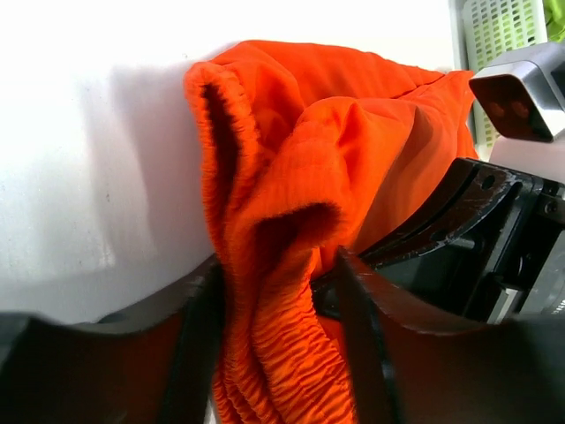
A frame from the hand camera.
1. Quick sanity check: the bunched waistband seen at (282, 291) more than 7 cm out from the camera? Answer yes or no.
Yes.
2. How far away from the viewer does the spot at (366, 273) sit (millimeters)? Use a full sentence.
The spot at (366, 273) appears at a camera distance of 112 mm.
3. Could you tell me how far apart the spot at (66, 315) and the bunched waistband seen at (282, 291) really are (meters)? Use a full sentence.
A string stretched from the spot at (66, 315) to the bunched waistband seen at (282, 291) would measure 0.07 m.
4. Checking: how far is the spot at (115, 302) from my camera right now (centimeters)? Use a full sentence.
Seen from the camera, the spot at (115, 302) lies at a depth of 12 cm.
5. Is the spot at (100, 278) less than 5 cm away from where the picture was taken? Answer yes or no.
No.
